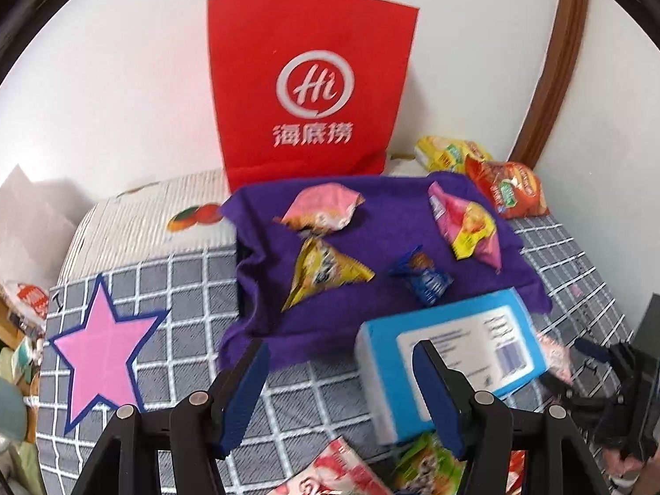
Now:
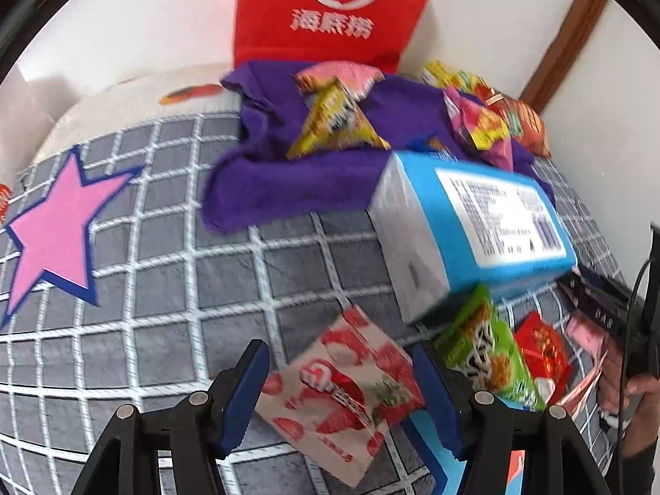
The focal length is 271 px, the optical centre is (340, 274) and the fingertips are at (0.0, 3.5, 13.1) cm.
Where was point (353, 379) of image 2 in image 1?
[334, 490]
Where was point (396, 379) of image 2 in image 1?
[364, 489]
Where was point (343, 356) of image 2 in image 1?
[328, 475]
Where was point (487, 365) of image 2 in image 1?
[431, 482]
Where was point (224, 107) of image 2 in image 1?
[224, 239]
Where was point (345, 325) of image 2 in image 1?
[330, 452]
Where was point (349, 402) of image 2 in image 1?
out of view
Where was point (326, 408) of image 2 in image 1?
out of view
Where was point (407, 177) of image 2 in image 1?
[373, 350]
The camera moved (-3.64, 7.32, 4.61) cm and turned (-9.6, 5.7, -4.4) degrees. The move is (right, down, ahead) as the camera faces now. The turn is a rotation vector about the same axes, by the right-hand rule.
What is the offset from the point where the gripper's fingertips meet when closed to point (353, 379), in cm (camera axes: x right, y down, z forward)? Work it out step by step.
Same point in image 1: (334, 490)
Lens distortion: too large to triangulate
Estimated depth ≈ 11.9 cm
Right of the camera ≈ 0.6 cm
Down from the camera ≈ 4.9 cm
Offset = (right, down, depth) − fingertips = (0.6, 4.9, 11.9) − (0.0, 3.5, 13.1) = (0.6, 1.4, -1.2) cm
Between the fingers? maybe
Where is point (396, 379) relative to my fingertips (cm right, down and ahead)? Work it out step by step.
Same point in image 1: (364, 489)
Lens distortion: large, but it has little effect on this depth
Without the rotation = (364, 489) rotated by (9.6, -5.7, 4.4) degrees = (323, 423)
Disparity in x = 323 − 396 = -73 px
Pixels from centre = 323 − 340 = -17 px
Depth = (focal length × move right − pixels from centre × move ahead) ÷ disparity = (271 × (-3.64) − (-17) × 4.61) ÷ (-73) = (-986.44 − (-78.37)) ÷ (-73) = -908.07 ÷ (-73) = 12.4 cm
Right of the camera ≈ 2.7 cm
Down from the camera ≈ 5.1 cm
Offset = (right, down, depth) − fingertips = (2.7, 5.1, 12.4) − (0.0, 3.5, 13.1) = (2.7, 1.6, -0.7) cm
Between the fingers? maybe
